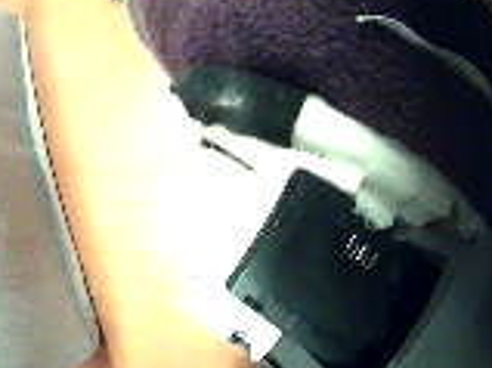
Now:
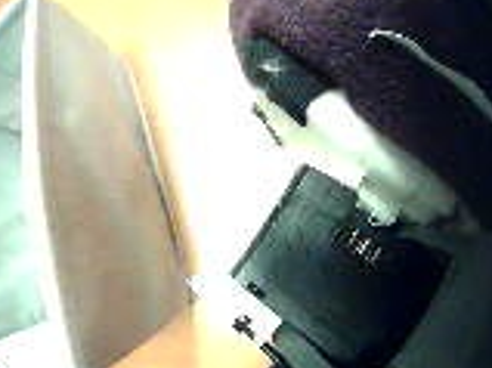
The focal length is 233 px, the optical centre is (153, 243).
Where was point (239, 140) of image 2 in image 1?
[144, 79]
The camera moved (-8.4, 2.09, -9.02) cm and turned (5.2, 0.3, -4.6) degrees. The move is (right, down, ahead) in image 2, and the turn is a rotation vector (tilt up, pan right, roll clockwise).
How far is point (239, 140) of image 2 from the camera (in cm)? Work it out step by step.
Match in image 1: (144, 79)
Lens distortion: too large to triangulate
Depth ≈ 21.1 cm
